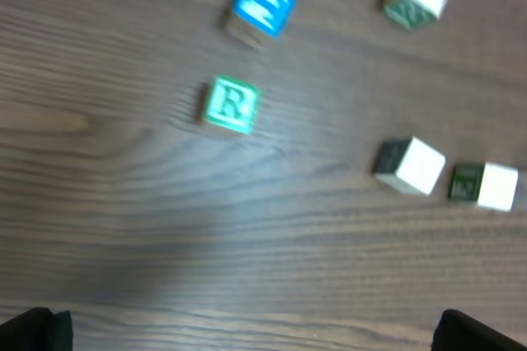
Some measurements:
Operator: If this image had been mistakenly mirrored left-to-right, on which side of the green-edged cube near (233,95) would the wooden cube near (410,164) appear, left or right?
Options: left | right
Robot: left
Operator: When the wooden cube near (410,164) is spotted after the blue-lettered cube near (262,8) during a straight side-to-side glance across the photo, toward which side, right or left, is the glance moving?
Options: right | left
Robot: right
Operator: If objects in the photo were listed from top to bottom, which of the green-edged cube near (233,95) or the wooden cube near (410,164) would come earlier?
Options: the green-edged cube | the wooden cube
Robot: the green-edged cube
